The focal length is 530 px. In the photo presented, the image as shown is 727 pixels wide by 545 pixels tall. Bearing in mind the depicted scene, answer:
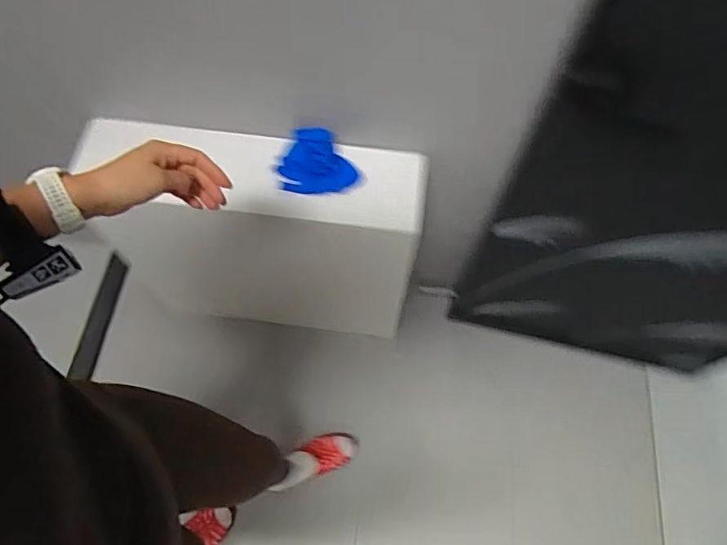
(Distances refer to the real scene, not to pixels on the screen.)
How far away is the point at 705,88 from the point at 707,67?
36 mm

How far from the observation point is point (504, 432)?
1445 millimetres

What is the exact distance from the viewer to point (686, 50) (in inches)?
25.63

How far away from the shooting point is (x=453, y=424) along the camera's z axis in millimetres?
1485

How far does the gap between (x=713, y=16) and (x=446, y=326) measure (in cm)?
102.9

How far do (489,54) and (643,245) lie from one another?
0.55 meters

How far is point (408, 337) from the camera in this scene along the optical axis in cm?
154.9

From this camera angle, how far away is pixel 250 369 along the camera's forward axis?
1514 millimetres

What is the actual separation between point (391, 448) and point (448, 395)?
221 mm

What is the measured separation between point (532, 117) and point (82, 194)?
24.25 inches

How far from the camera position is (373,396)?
1542 mm

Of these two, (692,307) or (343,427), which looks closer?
(692,307)

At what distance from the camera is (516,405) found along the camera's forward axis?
4.788 ft

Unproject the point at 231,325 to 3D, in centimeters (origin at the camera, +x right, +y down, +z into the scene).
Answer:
(-38.1, 15.2, 151.8)

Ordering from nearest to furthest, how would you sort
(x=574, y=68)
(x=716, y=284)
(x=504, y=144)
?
1. (x=574, y=68)
2. (x=504, y=144)
3. (x=716, y=284)

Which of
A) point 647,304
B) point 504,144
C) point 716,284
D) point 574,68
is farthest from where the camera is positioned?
point 647,304

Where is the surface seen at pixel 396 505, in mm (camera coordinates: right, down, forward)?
(87, 618, 1395)

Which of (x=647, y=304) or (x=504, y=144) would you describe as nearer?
(x=504, y=144)

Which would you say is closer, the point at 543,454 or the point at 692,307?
the point at 692,307

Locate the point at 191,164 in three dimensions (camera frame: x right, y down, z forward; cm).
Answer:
(-19.0, -12.0, 58.2)

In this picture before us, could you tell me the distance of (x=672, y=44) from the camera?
2.116 ft

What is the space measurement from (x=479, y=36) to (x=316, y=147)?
0.42 metres

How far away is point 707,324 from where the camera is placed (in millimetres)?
1219
